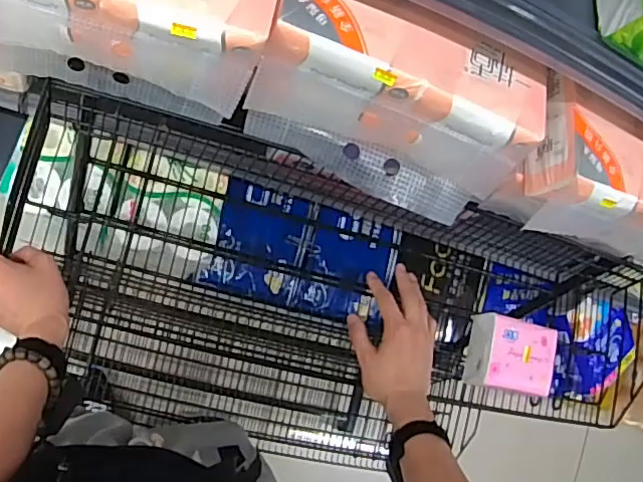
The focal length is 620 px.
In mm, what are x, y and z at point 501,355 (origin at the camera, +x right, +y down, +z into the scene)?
(244, 148, 789)

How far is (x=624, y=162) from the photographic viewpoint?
0.65 metres

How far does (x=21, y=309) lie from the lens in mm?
559

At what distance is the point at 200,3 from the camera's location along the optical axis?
1.574 ft

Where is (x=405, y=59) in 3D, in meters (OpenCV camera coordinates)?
(0.082, -0.159, 0.538)

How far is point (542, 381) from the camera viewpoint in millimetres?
822

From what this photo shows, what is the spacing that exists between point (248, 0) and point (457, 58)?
0.20 meters

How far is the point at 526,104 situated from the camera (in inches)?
23.28

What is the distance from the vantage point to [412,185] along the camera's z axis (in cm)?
69.4

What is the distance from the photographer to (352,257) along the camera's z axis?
4.579 feet

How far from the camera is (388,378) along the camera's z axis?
71.4 cm

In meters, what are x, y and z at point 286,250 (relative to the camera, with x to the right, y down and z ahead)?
(-0.074, 0.019, 1.329)

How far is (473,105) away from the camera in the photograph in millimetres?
563
